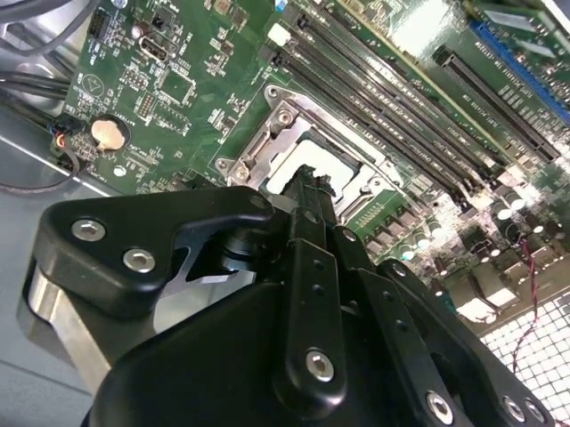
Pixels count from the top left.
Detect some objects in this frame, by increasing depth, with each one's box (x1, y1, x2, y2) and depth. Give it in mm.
- green expansion card: [472, 2, 570, 108]; 123 mm
- black cable: [15, 0, 102, 57]; 142 mm
- green computer motherboard: [64, 0, 570, 277]; 193 mm
- red wire: [56, 133, 65, 148]; 199 mm
- black cable: [0, 23, 74, 79]; 199 mm
- black cable: [0, 71, 69, 92]; 209 mm
- black cable: [0, 81, 66, 101]; 211 mm
- black cable: [0, 147, 81, 195]; 214 mm
- black cable: [0, 90, 53, 131]; 227 mm
- red wire: [512, 240, 539, 374]; 230 mm

